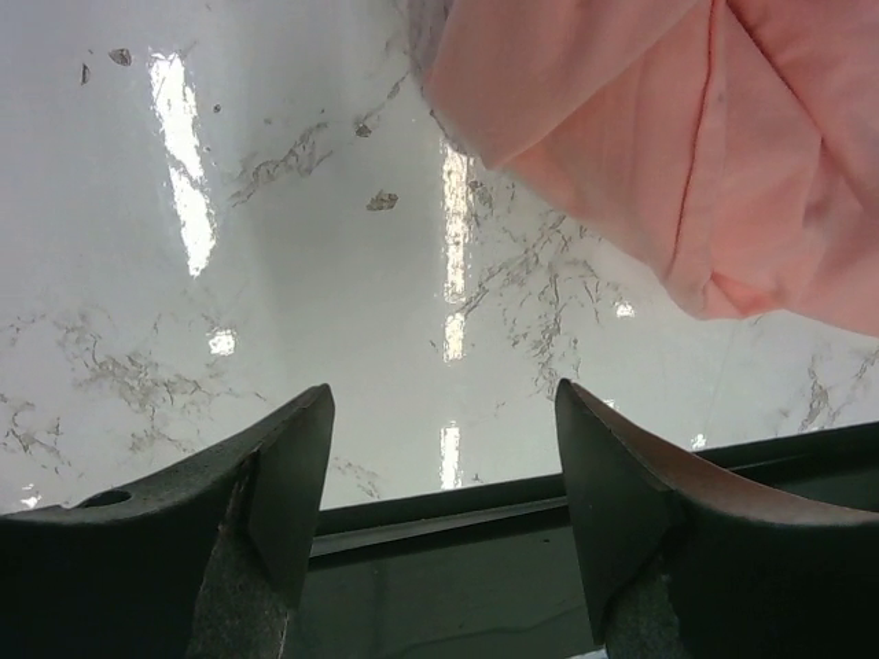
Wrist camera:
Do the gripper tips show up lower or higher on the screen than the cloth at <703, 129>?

lower

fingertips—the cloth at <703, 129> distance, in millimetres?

110 millimetres

